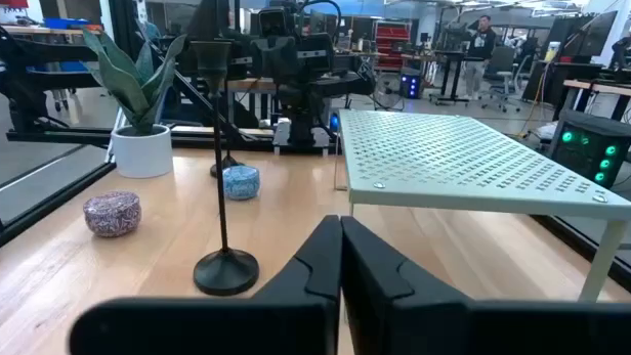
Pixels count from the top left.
Operator: closer one? point [618, 64] / point [366, 238]
Robot: point [366, 238]
Operator: What is the distance between the camera and point [456, 205]?
Robot: around 0.25 meters
Operator: What is the distance between the camera and point [623, 17]?
Robot: around 3.17 meters
